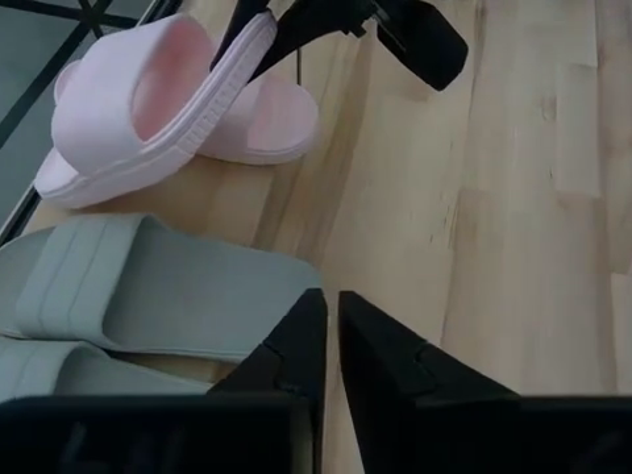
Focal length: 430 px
What is the depth value of the surface at x=136, y=179? Tell me briefly.
=> Approximately 10.2 inches.
Camera distance of the surface at x=119, y=24? Answer in a sentence.
=> It's 73.5 inches away.
Can you tell me which is farther away, the surface at x=228, y=220 or the surface at x=70, y=274? Answer in a sentence.
=> I'd go with the surface at x=228, y=220.
When you look at this picture and think about how far things are from the camera, which would you say is nearer, the surface at x=184, y=278 or the surface at x=519, y=165? Answer in a sentence.
=> The surface at x=184, y=278 is nearer.
